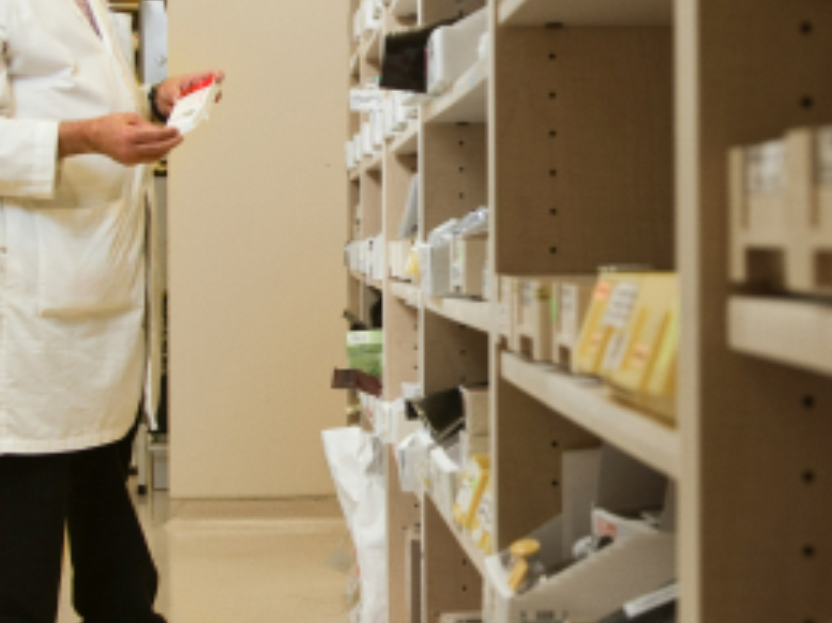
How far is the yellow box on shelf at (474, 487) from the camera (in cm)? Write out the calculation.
Edges: (484, 453), (462, 527)
True span ≈ 9.7 cm
Apparent span = √((484 - 462)² + (527 - 453)²) = 77 px
Focal length ≈ 1490 px
Distance from the camera = focal length × true span / apparent span = 1490 × 9.7 / 77 = 187.7 cm
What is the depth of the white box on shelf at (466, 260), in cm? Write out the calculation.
Edges: (469, 233), (469, 297)
True span ≈ 8.5 cm
Apparent span = 297 - 233 = 64 px
Distance from the camera = focal length × true span / apparent span = 1490 × 8.5 / 64 = 197.9 cm
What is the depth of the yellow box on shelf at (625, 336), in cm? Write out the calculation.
Edges: (667, 272), (667, 420)
True span ≈ 10.1 cm
Apparent span = 420 - 272 = 148 px
Distance from the camera = focal length × true span / apparent span = 1490 × 10.1 / 148 = 101.7 cm
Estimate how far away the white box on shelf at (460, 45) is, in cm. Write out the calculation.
Edges: (486, 7), (428, 93)
True span ≈ 14.2 cm
Apparent span = √((486 - 428)² + (93 - 7)²) = 104 px
Distance from the camera = focal length × true span / apparent span = 1490 × 14.2 / 104 = 203.4 cm
